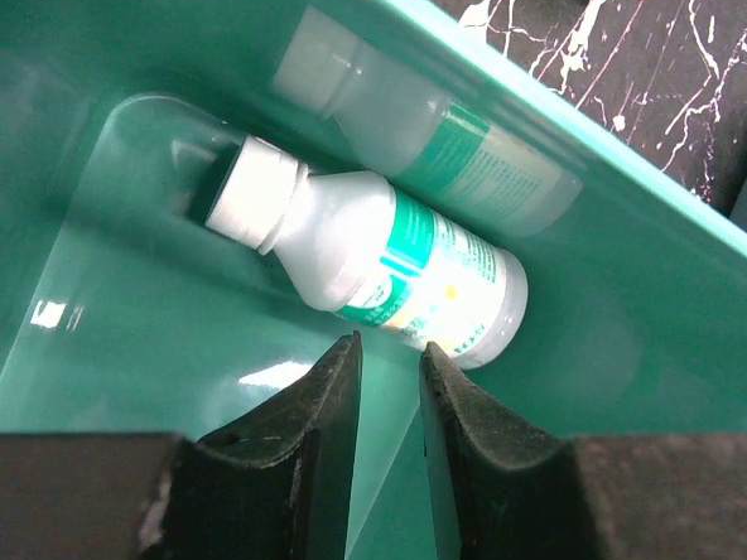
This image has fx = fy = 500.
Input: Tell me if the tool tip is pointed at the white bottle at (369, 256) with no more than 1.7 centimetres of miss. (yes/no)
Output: no
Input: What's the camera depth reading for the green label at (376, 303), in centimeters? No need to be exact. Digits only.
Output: 14
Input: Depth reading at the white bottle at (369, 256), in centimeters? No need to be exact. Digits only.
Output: 14
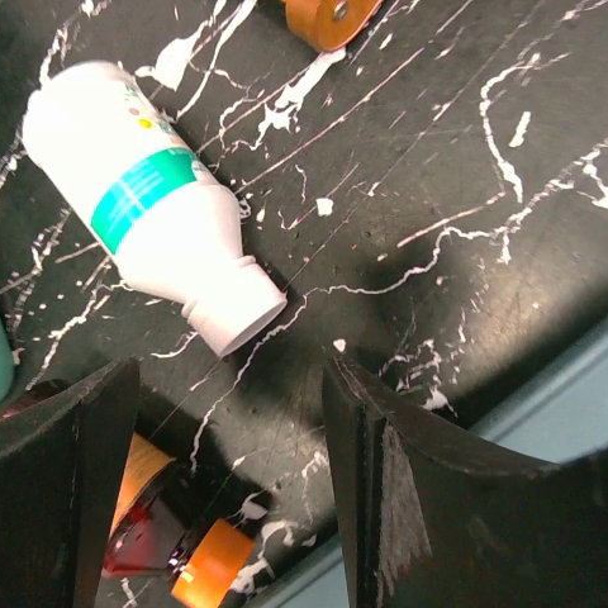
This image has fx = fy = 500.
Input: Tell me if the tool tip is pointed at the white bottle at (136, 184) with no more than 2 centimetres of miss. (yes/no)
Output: no
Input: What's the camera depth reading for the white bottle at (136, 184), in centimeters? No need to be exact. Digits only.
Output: 15
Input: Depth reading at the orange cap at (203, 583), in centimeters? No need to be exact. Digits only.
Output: 16
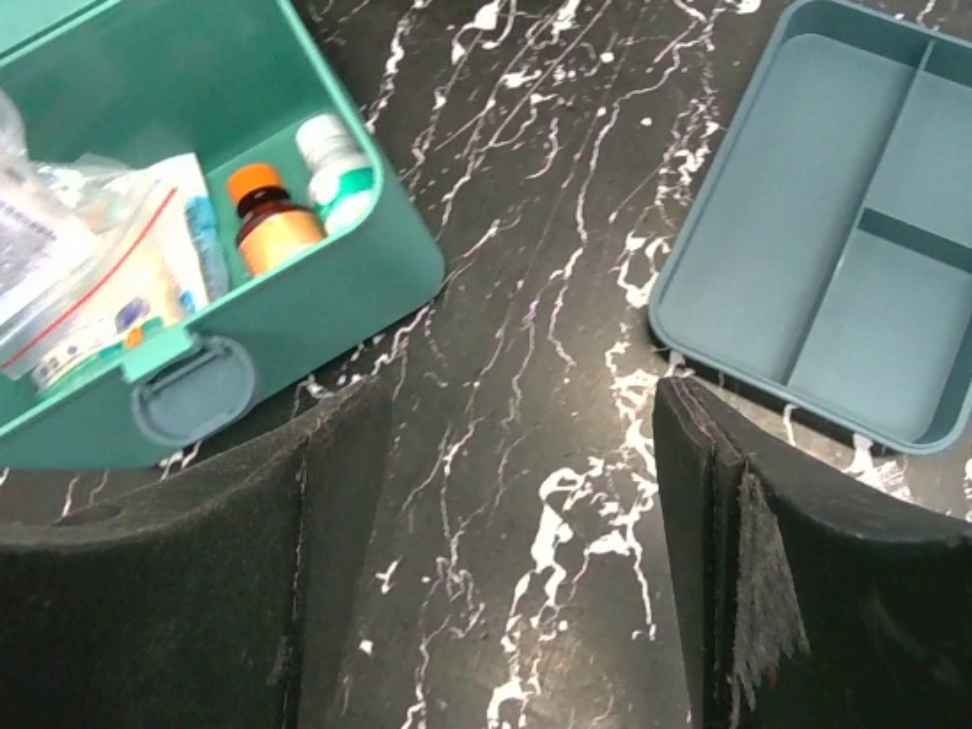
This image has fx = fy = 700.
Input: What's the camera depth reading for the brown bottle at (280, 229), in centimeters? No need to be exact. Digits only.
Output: 35
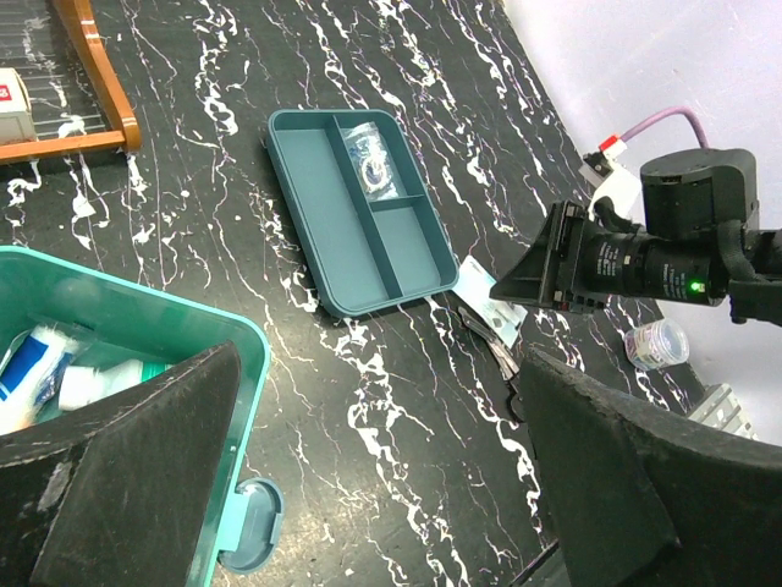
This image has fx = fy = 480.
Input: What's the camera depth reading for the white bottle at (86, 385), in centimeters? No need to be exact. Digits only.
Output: 30
